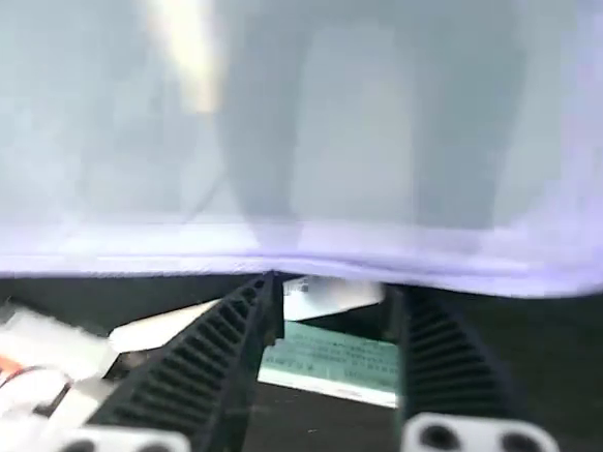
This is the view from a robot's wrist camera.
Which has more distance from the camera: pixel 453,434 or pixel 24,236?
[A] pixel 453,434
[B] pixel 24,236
B
